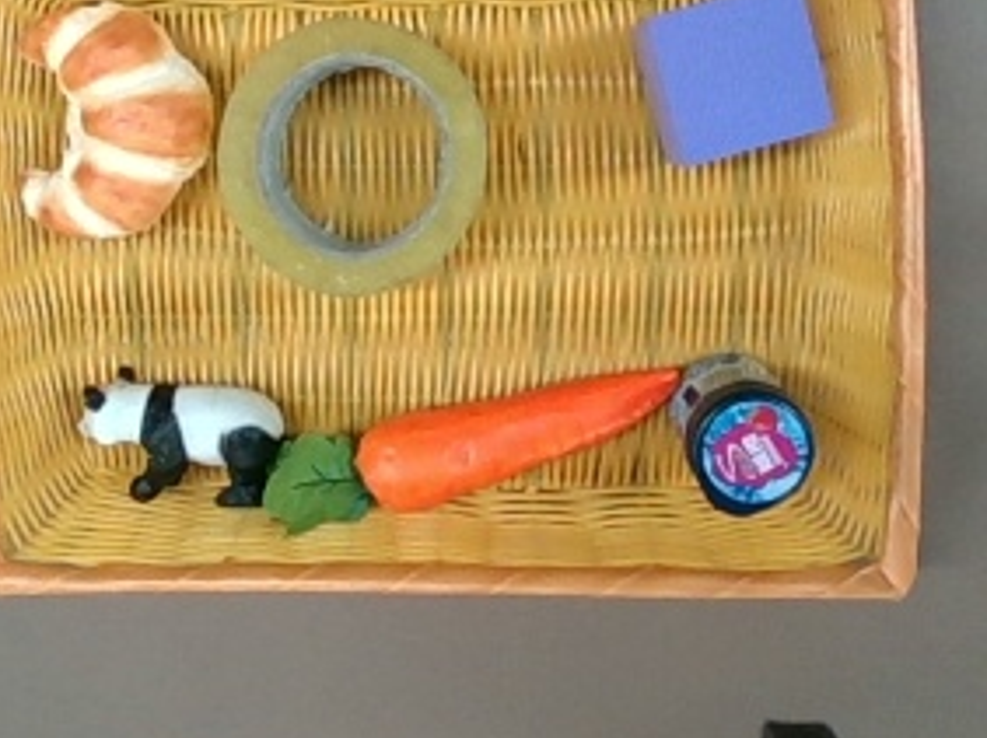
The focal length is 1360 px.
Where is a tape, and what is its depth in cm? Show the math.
Location: (246, 162)
Endpoints: (353, 19), (353, 295)
Size in pixels = 295 - 19 = 276 px
Physical size ≈ 11.2 cm
Depth = focal length × physical size / size in pixels = 1360 × 11.2 / 276 = 55.2 cm
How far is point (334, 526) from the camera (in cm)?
59.0
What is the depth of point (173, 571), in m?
0.569
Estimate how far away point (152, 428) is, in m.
0.590
